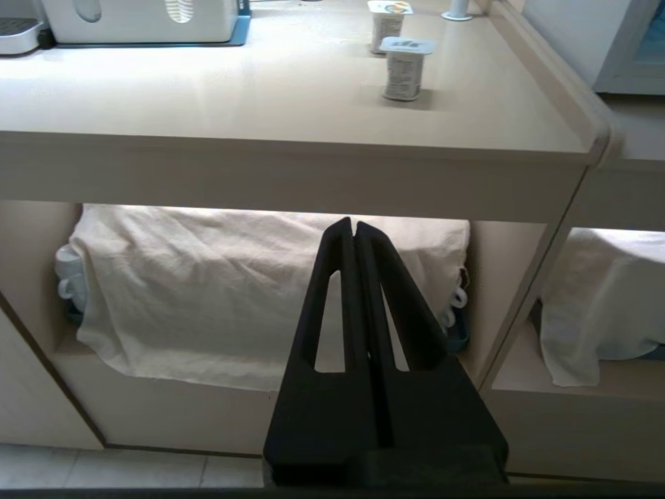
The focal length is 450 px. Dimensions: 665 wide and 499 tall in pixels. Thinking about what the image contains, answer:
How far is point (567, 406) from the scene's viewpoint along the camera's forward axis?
861 mm

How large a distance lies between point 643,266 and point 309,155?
605 millimetres

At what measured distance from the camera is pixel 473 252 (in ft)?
2.761

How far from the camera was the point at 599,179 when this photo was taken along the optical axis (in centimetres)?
51.2

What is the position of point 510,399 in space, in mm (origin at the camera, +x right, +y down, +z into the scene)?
(334, 283, 854)

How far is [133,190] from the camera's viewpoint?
0.543 metres

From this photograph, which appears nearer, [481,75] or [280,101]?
[280,101]

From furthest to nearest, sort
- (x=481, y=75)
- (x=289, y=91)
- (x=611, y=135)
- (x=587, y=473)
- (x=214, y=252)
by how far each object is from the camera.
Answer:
(x=587, y=473) > (x=214, y=252) > (x=481, y=75) > (x=289, y=91) > (x=611, y=135)

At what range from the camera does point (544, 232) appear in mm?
575

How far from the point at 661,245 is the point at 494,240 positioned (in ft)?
0.936

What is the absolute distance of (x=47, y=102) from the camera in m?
0.546

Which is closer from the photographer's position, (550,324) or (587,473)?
(550,324)

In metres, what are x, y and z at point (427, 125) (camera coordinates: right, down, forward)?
(0.109, -0.142, 0.524)

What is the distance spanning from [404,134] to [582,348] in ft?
1.933

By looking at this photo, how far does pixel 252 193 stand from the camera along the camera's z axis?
540mm

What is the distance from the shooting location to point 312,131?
505mm

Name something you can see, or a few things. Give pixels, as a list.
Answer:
- orange-marked lid (392, 7)

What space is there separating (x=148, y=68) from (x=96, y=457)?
95.9 cm
